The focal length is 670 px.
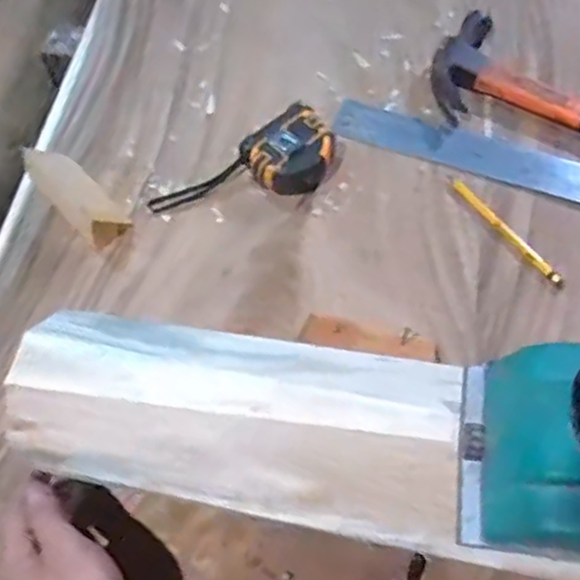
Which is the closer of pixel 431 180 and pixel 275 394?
pixel 275 394

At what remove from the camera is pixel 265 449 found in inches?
15.17

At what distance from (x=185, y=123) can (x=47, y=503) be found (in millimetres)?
386

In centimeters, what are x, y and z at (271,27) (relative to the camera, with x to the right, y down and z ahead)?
(-1.9, -27.4, 70.6)

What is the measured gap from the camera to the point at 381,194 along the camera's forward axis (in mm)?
601

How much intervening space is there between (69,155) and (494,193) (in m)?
0.395

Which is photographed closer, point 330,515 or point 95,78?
point 330,515

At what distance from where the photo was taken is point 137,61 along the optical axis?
695mm

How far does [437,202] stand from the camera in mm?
595

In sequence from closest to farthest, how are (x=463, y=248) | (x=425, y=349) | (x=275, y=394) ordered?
(x=275, y=394)
(x=425, y=349)
(x=463, y=248)

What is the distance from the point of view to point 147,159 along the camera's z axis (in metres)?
0.630

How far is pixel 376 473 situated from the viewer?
14.86 inches

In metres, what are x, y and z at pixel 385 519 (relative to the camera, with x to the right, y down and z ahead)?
(0.056, 0.135, 0.385)

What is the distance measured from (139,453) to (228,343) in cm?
8.8

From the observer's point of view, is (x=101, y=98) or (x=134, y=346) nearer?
(x=134, y=346)

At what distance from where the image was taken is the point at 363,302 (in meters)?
0.544

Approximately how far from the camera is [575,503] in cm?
28.9

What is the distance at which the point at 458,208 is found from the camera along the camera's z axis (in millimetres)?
586

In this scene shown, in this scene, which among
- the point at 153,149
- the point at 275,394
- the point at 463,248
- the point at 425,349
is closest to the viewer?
the point at 275,394

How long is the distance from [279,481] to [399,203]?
0.300 metres

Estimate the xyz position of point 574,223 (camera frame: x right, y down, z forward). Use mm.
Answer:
(249, -58, 579)

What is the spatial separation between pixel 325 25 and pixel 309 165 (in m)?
0.198

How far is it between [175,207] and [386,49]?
278mm
